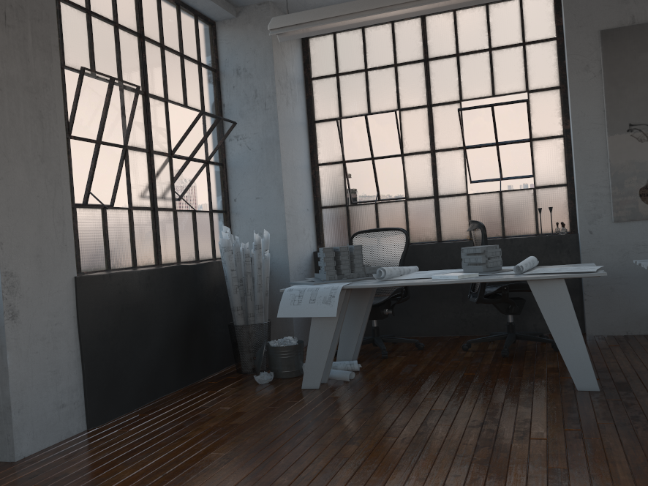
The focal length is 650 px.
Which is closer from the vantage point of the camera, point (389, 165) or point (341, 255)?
point (341, 255)

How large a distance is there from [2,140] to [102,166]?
1.25 m

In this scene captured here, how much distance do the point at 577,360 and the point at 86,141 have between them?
11.2 feet

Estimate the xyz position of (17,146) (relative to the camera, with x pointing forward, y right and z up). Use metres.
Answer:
(3.42, -1.63, 0.52)

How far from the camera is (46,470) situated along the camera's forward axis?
309 cm

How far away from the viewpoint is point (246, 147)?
614cm

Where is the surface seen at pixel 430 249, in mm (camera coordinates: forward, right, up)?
(6303, 1031, -61)

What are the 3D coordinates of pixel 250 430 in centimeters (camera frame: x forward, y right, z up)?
(354, -40, -102)

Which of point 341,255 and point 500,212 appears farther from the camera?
point 500,212

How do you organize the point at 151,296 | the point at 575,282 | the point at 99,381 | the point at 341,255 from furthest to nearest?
the point at 575,282
the point at 341,255
the point at 151,296
the point at 99,381

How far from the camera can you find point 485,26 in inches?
245

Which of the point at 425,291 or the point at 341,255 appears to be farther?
the point at 425,291

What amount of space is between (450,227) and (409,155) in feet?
2.69

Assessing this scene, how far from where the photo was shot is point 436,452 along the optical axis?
2.96 meters

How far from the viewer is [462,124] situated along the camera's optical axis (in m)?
6.13

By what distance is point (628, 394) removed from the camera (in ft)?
12.2

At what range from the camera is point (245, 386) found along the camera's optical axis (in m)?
4.67

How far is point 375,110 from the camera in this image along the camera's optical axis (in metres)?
6.60

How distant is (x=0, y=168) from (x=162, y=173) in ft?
6.38

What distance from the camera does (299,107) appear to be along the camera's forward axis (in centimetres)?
659

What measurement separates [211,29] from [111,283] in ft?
10.2

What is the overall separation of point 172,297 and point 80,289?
0.99 meters

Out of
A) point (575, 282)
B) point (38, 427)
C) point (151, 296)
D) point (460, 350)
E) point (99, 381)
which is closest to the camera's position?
point (38, 427)
